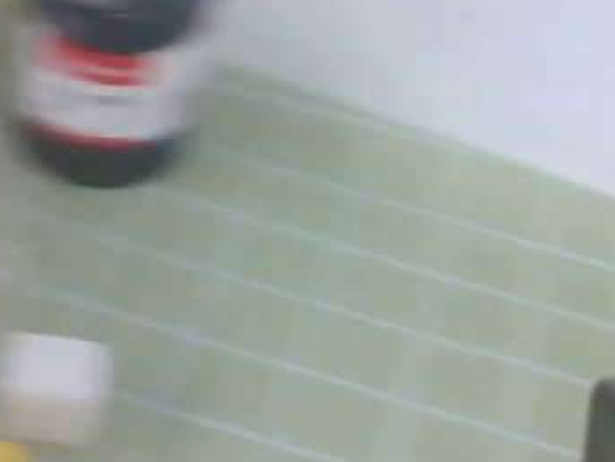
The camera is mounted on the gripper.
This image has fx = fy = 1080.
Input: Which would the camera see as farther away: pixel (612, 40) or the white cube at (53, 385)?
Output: pixel (612, 40)
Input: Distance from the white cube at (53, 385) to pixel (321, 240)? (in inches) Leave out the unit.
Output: 7
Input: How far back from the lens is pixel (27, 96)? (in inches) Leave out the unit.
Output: 19
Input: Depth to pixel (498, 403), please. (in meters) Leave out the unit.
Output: 0.46
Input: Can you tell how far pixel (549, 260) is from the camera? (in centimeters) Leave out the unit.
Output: 53
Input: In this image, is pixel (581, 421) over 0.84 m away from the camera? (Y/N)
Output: N
